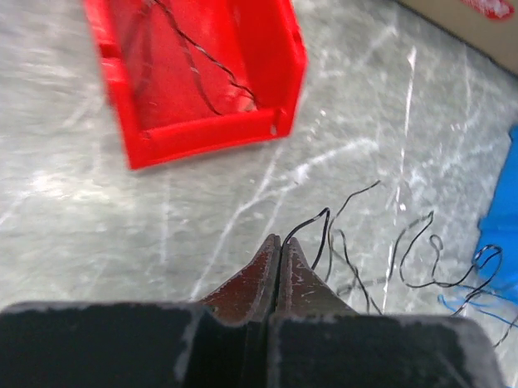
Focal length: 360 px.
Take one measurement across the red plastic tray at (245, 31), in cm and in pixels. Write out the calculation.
Real size ≈ 12.0 cm
Opposite edges: (106, 85), (302, 43)
Size in pixels = √((302 − 106)² + (85 − 43)²) = 200 px
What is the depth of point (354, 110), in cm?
34.8
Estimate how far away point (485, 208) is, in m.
0.430
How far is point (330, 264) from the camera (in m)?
0.327
